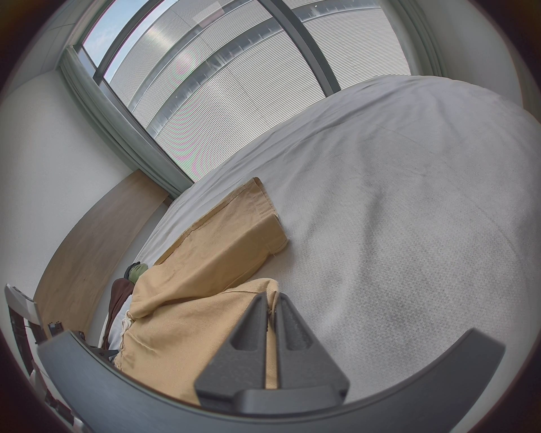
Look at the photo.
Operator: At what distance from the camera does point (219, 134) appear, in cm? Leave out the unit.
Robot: 103.2
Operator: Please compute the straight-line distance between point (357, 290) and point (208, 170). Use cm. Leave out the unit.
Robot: 137.0
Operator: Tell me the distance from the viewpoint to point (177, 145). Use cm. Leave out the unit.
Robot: 106.1
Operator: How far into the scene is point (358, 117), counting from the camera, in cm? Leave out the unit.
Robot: 28.2
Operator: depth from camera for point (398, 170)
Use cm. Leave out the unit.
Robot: 13.0
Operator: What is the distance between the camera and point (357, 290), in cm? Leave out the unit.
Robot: 8.9
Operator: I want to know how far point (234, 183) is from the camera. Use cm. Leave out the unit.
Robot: 42.6
